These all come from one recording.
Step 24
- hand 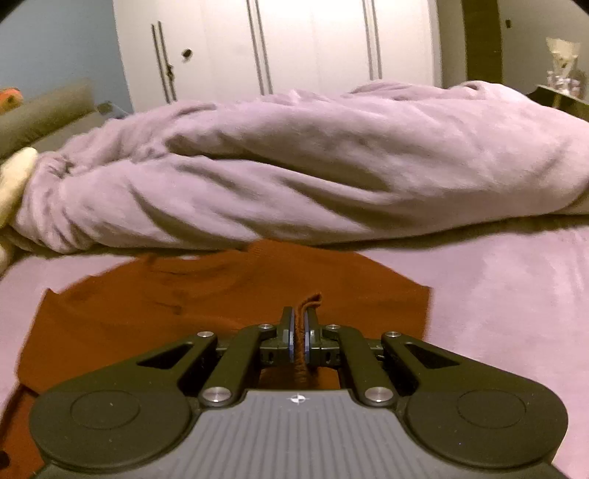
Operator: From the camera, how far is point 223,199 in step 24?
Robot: It's about 33 centimetres away.
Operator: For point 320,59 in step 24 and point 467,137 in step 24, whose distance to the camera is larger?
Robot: The more distant is point 320,59 in step 24.
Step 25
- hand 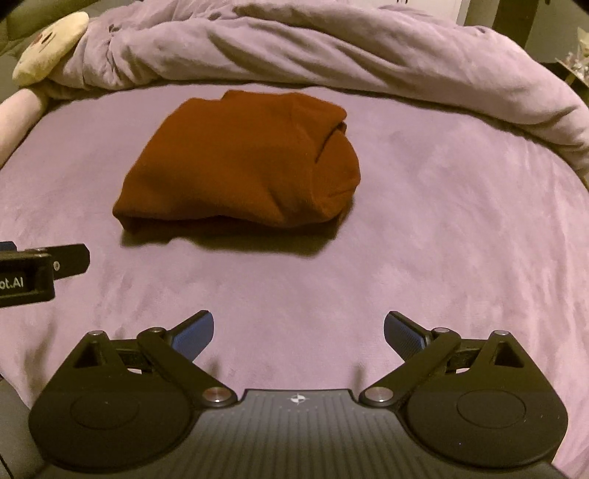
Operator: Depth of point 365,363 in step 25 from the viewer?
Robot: Estimated at 19 centimetres.
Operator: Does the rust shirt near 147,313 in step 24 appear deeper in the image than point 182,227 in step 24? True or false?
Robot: false
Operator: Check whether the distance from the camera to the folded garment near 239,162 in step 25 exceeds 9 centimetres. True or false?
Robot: true
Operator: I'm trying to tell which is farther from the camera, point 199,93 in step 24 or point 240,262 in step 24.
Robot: Point 199,93 in step 24 is the farther one.
